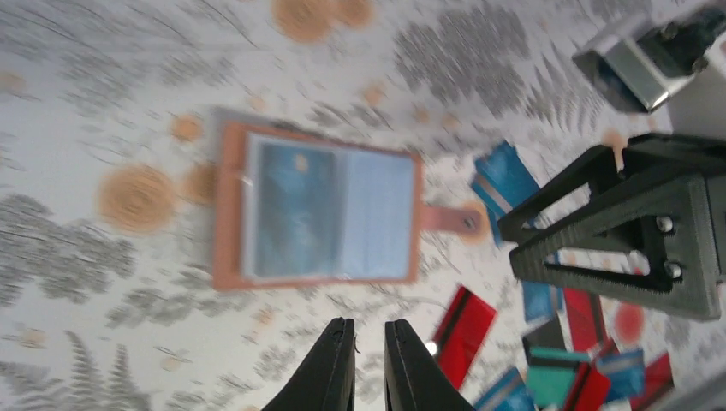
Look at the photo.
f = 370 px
At what distance from the camera does the point at (x=592, y=330) appear, in cm? Format: JSON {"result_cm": 39.5}
Depth reading at the point at (x=447, y=113), in cm? Format: JSON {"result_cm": 32.1}
Length of the straight line joining the point at (x=128, y=70) and the point at (x=607, y=52), in cm? Format: JSON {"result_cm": 26.5}
Can you tell how far the point at (x=227, y=234) is from the camera, in cm? Format: JSON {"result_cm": 23.3}
